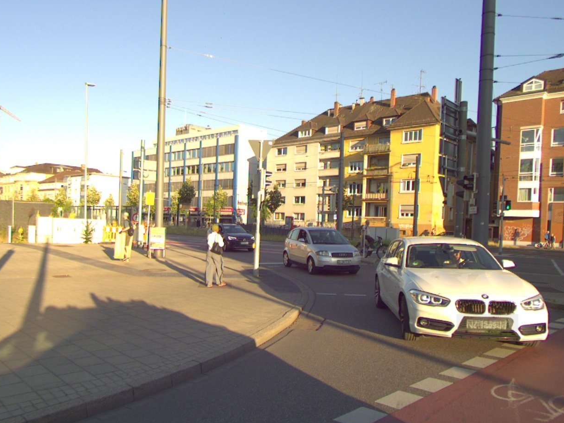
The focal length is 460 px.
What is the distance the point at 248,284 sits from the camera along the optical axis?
11.9 m

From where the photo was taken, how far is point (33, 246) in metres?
19.9

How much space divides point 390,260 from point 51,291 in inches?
268

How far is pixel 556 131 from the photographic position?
56675 millimetres

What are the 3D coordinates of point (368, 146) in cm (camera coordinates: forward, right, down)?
(6862, 1209, -889)

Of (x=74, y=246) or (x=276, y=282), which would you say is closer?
(x=276, y=282)

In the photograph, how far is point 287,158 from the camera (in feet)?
265

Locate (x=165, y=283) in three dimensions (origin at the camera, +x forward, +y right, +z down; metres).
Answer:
(11.19, -2.92, 1.76)

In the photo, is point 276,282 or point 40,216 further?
point 40,216

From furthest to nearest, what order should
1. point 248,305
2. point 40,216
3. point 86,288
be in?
1. point 40,216
2. point 86,288
3. point 248,305

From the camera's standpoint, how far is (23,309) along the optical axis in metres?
7.03

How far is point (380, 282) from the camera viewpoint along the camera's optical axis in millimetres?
9527

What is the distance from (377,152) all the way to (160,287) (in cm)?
6101

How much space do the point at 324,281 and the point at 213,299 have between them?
5.03 m

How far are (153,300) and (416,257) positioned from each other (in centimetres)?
523

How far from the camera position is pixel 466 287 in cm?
637

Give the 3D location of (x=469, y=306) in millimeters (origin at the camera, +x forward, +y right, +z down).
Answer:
(6381, 2422, 1214)

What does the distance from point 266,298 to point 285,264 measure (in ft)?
26.5

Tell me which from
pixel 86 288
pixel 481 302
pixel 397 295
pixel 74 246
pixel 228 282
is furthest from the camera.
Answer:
pixel 74 246

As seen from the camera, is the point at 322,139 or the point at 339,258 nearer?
the point at 339,258

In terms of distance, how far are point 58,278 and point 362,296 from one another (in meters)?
7.68

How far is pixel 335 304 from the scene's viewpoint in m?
9.48

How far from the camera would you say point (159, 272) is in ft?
44.3
